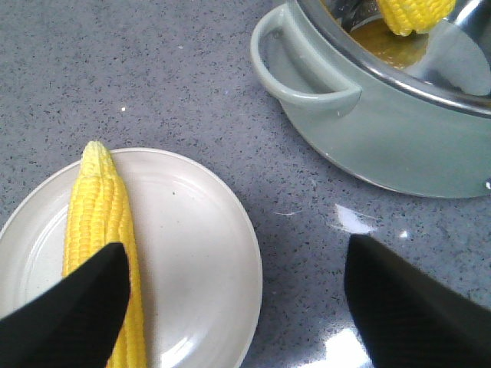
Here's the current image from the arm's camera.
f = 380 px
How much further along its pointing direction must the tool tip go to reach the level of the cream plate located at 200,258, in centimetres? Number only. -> 13.9
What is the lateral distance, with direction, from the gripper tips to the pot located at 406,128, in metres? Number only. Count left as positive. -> -0.093
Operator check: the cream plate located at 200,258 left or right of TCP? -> left
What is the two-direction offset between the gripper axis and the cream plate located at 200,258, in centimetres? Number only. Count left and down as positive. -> (2.7, 9.6)
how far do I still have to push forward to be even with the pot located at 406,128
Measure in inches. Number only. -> 3.9
